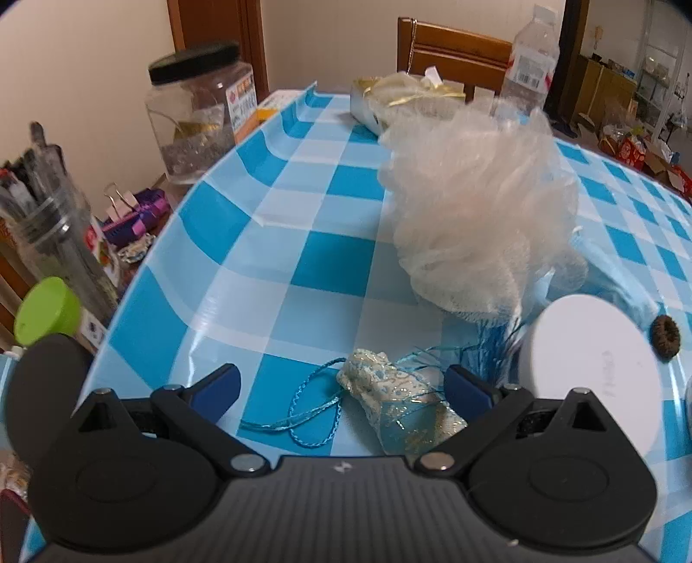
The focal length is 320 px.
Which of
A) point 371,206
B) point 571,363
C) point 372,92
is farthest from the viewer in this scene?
point 372,92

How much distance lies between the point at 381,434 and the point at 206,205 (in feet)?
0.679

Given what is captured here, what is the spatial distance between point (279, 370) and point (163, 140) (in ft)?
0.844

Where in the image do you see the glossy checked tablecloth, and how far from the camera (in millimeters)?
(260, 243), 258 millimeters

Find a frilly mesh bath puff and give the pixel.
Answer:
(480,195)

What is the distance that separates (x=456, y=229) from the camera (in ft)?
0.498

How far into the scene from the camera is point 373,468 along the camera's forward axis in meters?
0.056

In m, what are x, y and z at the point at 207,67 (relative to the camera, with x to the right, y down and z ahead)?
(-0.117, -0.194, 0.212)

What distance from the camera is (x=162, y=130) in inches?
9.99

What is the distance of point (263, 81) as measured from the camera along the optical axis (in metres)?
1.704

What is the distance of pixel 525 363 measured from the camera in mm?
124

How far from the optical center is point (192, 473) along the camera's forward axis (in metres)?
0.052

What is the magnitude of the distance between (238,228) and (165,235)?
83mm

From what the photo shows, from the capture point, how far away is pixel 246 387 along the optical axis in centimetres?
18.6

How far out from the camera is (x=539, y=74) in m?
0.273

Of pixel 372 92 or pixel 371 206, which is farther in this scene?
pixel 372 92

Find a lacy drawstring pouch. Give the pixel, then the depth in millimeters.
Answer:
(398, 407), 151 millimeters

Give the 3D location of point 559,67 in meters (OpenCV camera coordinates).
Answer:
(2.490, -2.562, 2.372)

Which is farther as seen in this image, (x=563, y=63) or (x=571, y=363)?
(x=563, y=63)

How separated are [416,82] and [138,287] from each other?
0.395 meters
